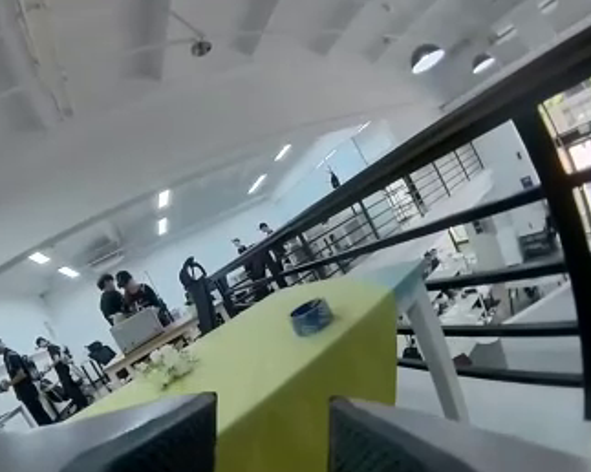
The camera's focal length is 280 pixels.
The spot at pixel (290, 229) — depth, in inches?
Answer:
49.6 in
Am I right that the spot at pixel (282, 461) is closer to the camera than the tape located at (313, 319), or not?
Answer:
yes
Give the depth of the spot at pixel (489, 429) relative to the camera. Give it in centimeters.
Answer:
67.8 cm
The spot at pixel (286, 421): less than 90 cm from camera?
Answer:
yes
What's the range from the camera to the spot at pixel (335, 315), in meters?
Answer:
0.566 m
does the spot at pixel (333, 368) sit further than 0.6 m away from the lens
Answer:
no
